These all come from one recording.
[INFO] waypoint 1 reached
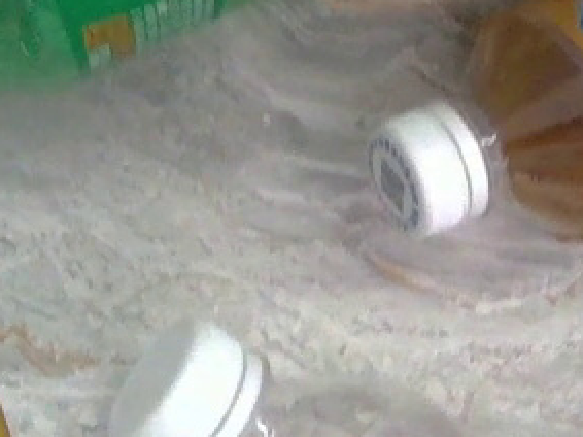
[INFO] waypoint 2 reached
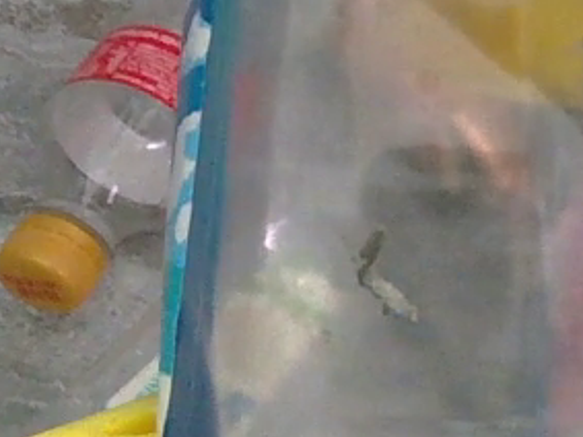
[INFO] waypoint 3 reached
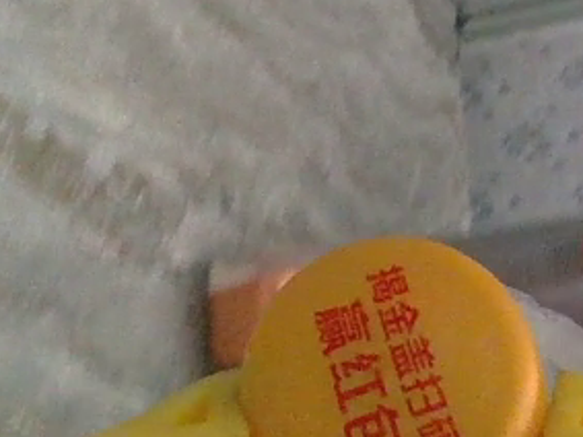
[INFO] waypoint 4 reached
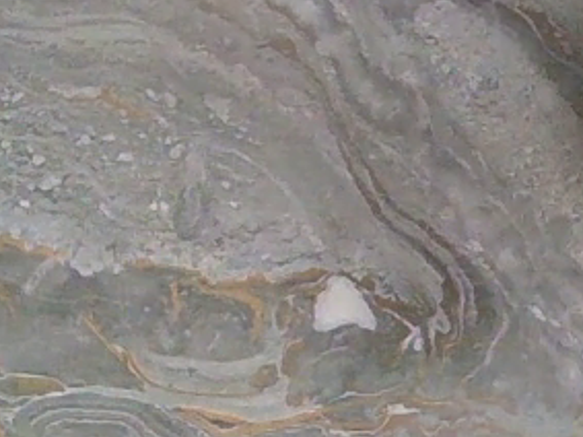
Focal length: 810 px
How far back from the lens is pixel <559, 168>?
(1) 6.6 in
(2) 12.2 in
(2) 12.2 in
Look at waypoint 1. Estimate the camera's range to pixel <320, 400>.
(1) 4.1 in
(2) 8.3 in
(2) 8.3 in
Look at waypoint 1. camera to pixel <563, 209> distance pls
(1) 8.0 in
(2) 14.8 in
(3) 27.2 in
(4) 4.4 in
(1) 8.0 in
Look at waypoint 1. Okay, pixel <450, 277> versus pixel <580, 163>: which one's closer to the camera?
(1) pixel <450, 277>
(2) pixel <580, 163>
(2) pixel <580, 163>
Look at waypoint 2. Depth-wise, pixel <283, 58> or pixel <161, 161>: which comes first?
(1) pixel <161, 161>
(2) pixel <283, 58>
(2) pixel <283, 58>
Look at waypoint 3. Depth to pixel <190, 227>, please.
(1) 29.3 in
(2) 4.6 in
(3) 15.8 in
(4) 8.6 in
(3) 15.8 in
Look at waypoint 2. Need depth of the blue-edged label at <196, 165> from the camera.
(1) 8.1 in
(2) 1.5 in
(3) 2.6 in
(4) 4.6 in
(3) 2.6 in
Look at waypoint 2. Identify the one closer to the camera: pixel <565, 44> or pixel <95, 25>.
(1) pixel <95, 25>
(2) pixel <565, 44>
(2) pixel <565, 44>
